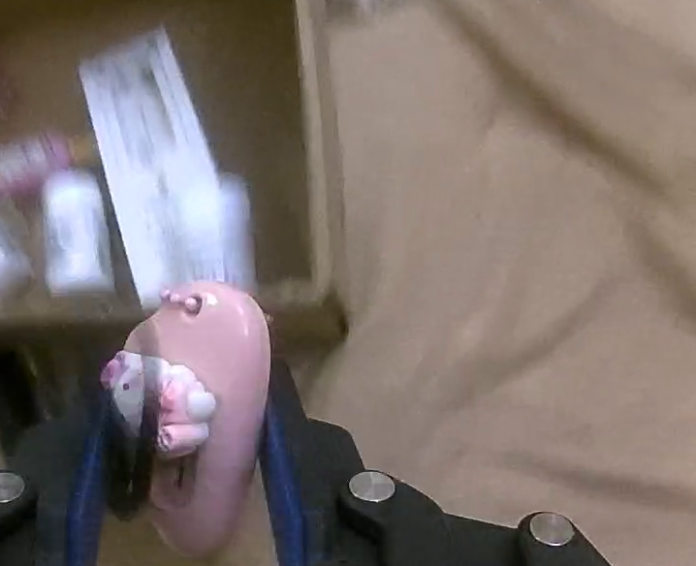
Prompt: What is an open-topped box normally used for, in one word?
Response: Storage

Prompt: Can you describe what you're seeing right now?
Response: A glossy pink item with a small cartoon-like figure on it is between my gripper's jaws, near an open box holding several blurry items, with a wrinkled tan cloth to the right.

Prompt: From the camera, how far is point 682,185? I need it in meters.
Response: 0.215

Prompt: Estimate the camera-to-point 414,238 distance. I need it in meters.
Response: 0.226

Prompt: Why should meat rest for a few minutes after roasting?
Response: Resting helps the meat keep more of its juices when it's cut.

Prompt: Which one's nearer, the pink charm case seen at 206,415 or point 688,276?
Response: pink charm case seen at 206,415

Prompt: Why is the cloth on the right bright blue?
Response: It isn't blue; it's tan.

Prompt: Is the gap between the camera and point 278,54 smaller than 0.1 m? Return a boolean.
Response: False

